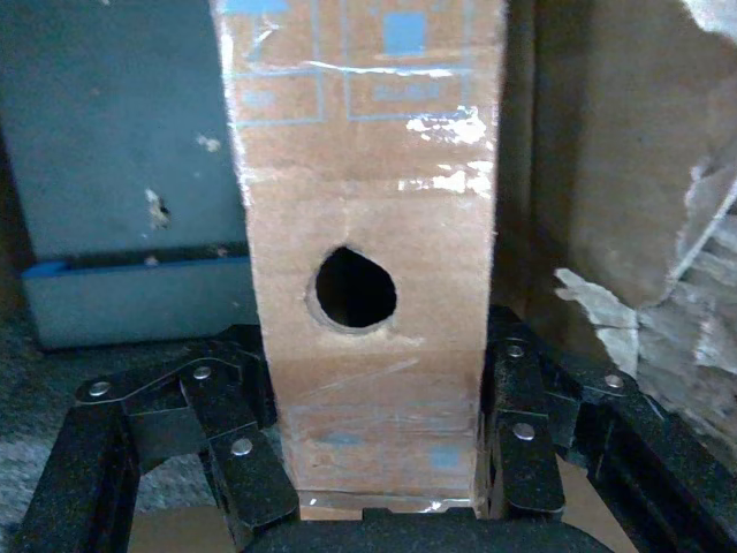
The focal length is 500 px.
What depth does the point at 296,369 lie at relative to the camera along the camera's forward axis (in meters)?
0.119

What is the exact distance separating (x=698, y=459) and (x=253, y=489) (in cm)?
7.7

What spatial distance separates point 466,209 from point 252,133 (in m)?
0.046

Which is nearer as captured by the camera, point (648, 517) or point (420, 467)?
point (648, 517)

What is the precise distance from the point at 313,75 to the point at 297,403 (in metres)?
0.075

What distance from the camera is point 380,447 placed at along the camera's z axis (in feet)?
0.409

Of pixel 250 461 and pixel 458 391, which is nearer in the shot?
pixel 250 461

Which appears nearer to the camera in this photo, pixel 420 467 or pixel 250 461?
pixel 250 461

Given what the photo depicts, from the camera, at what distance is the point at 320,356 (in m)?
0.117

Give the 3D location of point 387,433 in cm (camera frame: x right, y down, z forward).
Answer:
(0.5, 3.9, 12.3)

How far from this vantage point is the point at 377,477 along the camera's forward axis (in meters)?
0.127

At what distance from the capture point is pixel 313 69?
0.095 metres

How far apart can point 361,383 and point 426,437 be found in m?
0.022

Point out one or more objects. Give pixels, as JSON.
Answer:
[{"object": "cardboard box", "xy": [363, 265]}]

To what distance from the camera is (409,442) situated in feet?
0.405

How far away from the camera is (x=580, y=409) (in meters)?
0.111

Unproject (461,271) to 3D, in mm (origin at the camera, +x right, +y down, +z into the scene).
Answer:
(20, -1, 108)

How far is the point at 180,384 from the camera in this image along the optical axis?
0.110 meters
